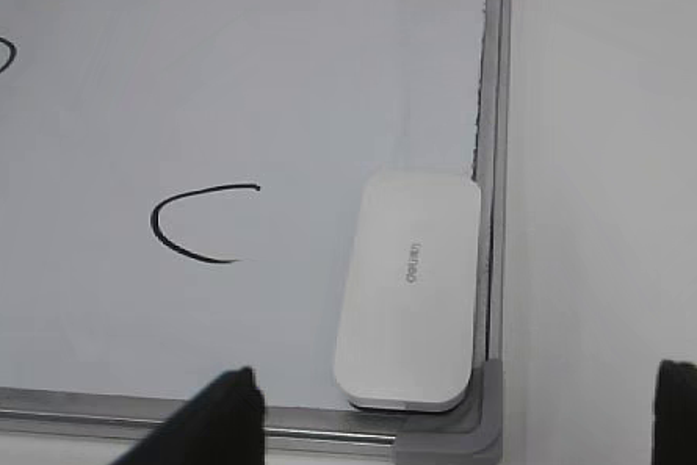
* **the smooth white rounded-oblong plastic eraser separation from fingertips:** 238 mm
